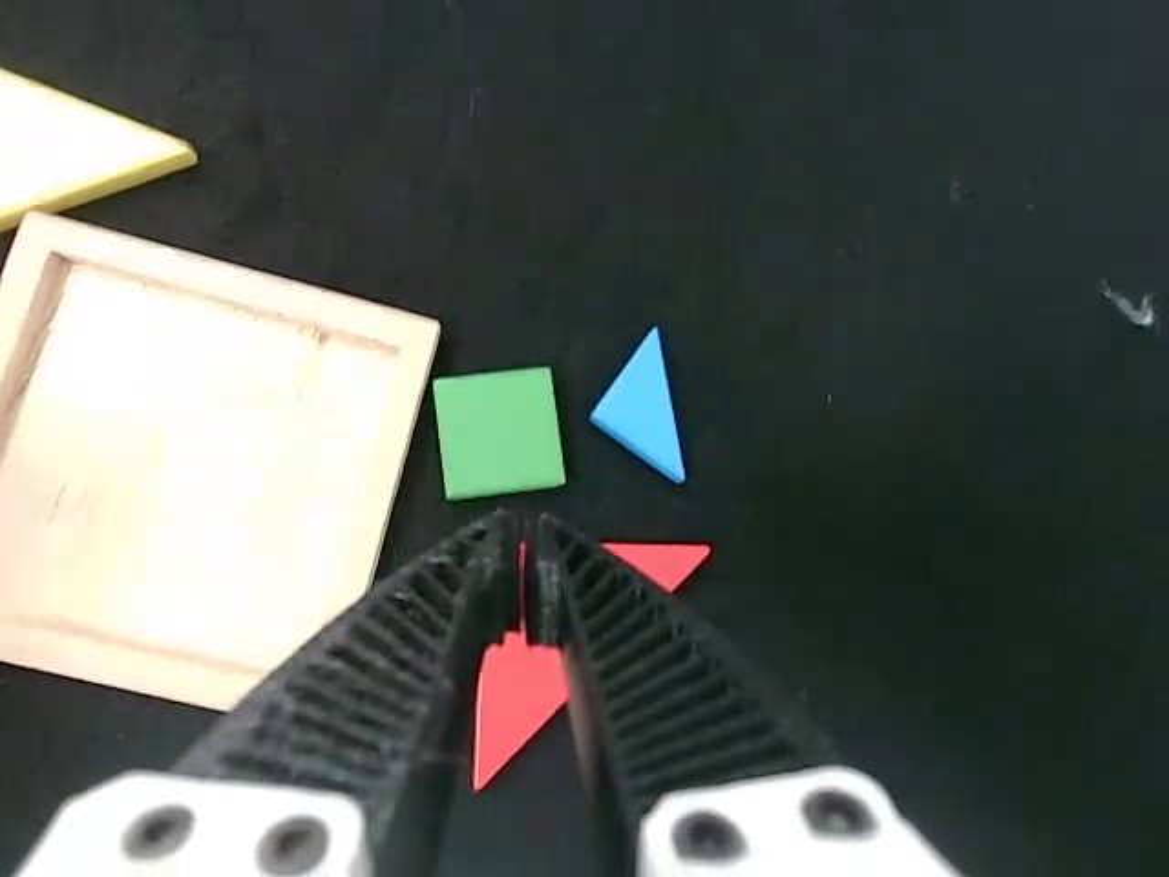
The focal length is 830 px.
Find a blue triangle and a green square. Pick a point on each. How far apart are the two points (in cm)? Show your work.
Blue triangle: at (645, 408), depth ≈ 25.0 cm
Green square: at (499, 432), depth ≈ 24.3 cm
Offset in the image plane ≈ 4.4 cm
Depth offset = 25.0 - 24.3 = 0.7 cm
Straight-line distance = sqrt(offset in the image plane^2 + depth offset^2) = sqrt(4.4^2 + 0.7^2) = 4.5 cm
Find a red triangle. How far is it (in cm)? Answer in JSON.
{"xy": [512, 704], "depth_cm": 23.6}
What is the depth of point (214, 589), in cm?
23.6
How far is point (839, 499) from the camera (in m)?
0.260
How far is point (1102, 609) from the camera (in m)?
0.263
